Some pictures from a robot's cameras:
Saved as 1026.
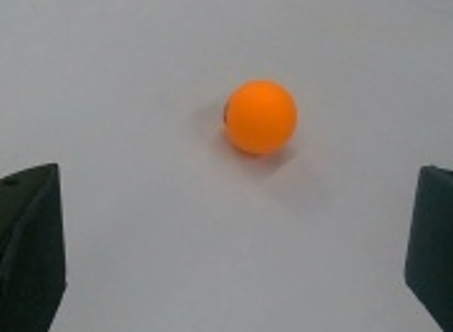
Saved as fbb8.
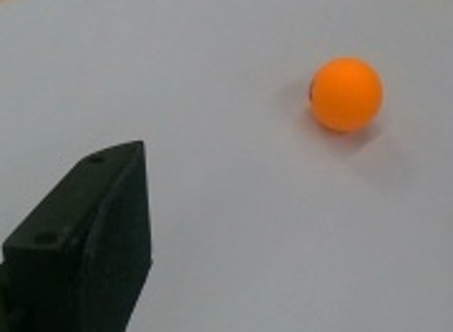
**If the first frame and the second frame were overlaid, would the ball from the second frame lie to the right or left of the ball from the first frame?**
Right.

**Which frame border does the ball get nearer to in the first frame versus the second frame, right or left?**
Left.

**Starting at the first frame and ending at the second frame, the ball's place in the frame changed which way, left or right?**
Right.

